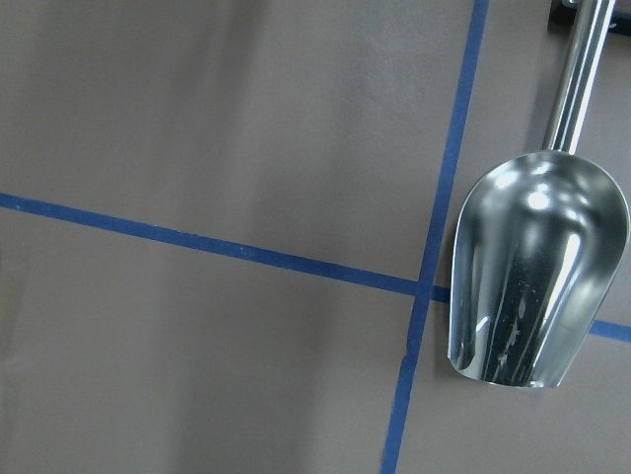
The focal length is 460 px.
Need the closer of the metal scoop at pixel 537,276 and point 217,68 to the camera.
metal scoop at pixel 537,276
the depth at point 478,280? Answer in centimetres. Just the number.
28.0
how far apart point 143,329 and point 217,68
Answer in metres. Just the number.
0.188
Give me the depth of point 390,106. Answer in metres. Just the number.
0.317
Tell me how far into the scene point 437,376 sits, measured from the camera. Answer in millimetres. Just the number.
301
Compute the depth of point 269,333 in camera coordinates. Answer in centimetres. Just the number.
30.7
